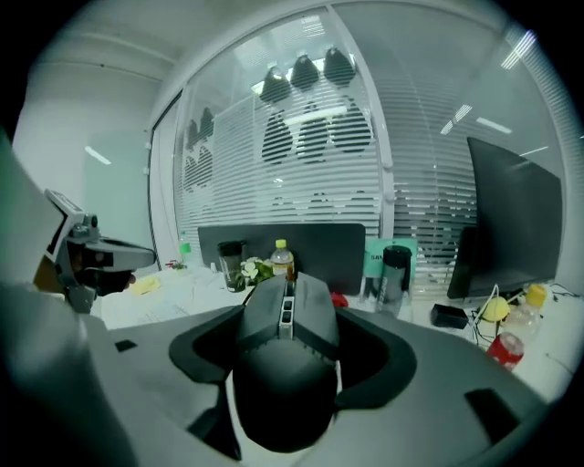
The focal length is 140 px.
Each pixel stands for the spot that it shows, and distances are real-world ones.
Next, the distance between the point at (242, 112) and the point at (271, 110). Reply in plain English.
185 millimetres
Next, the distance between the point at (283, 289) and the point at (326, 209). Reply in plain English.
392 millimetres
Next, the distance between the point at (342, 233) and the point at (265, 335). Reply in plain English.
351 millimetres
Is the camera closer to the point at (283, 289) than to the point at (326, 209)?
yes
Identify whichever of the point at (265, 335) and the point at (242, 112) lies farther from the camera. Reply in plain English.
The point at (242, 112) is the farther one.
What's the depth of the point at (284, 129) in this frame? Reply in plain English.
It's roughly 487 millimetres from the lens.
